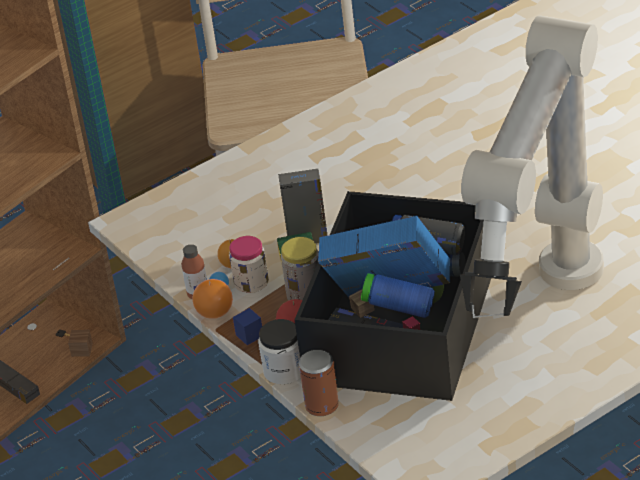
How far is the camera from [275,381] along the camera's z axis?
4262 millimetres

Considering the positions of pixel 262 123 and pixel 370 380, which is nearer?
pixel 370 380

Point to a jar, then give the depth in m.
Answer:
(248,264), 4.438 m

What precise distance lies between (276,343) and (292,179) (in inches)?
17.35

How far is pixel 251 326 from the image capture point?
14.274 feet

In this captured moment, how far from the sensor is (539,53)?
4.05 meters

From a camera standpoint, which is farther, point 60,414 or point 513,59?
point 60,414

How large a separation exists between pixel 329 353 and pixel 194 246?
42.6cm

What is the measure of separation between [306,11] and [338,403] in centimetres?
287.9

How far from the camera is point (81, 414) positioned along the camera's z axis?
5.55 m

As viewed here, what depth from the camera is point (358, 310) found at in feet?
13.95

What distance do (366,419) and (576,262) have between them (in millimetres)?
566

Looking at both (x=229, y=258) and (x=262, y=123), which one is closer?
(x=229, y=258)

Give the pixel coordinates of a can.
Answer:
(318, 383)

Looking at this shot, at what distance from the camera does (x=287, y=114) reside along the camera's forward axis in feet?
18.64

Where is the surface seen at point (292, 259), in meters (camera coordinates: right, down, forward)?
(-0.055, 0.039, 4.363)

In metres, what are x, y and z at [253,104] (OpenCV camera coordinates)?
(-0.176, -0.359, 5.732)

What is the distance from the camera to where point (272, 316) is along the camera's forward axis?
443.1 cm

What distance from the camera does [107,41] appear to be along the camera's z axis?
590.6 cm
